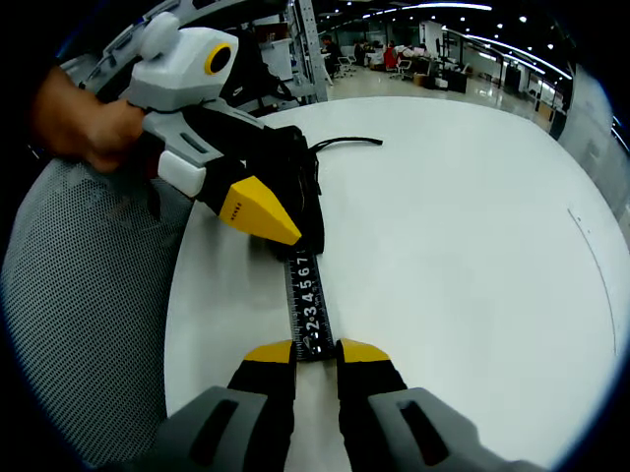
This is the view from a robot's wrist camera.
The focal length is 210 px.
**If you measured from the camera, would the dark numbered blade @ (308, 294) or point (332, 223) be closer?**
The dark numbered blade @ (308, 294).

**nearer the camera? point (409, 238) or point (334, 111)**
Point (409, 238).

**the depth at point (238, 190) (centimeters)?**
10.5 cm.

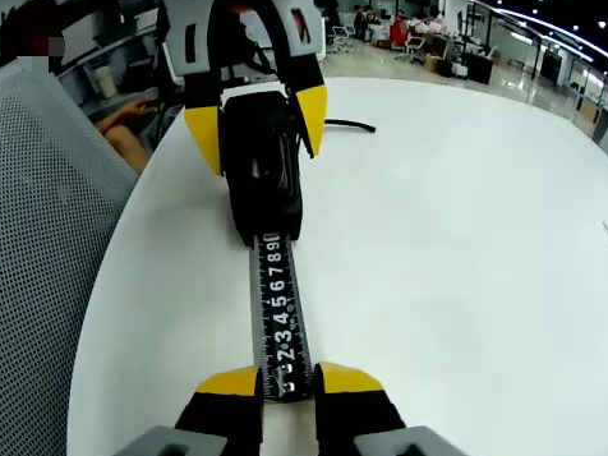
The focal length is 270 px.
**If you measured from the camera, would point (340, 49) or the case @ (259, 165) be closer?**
The case @ (259, 165).

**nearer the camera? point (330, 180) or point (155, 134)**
Point (330, 180).

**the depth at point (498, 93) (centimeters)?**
305.4 cm.

